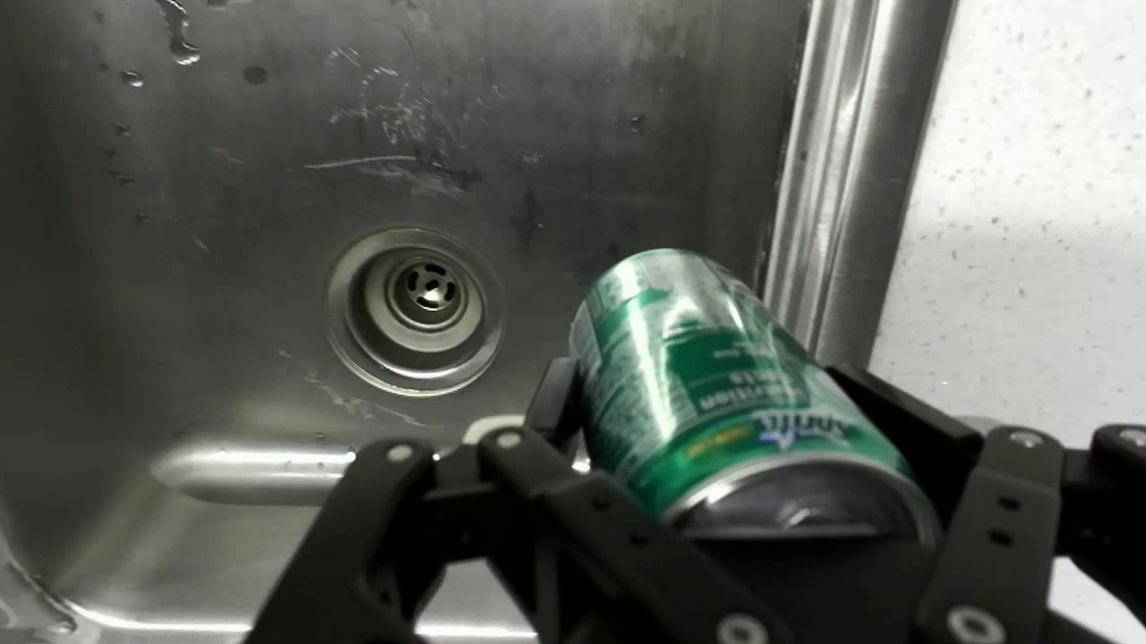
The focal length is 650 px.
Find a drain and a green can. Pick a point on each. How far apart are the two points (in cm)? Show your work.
Drain: pixel (415, 307), depth ~ 45.1 cm
Green can: pixel (738, 444), depth ~ 11.0 cm
Gap in the image plane ~ 14.2 cm
Depth gap = 45.1 - 11.0 = 34.1 cm
Distance = sqrt(gap in the image plane**2 + depth gap**2) = sqrt(14.2**2 + 34.1**2) = 36.9 cm
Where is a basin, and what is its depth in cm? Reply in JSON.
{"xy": [332, 186], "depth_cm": 38.6}
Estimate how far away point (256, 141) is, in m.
0.373
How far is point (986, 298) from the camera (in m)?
0.279
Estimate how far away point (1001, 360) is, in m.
0.291
